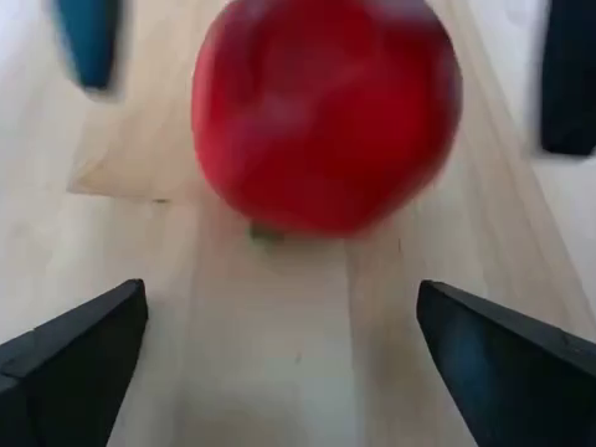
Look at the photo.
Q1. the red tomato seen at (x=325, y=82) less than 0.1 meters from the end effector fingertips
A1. Yes

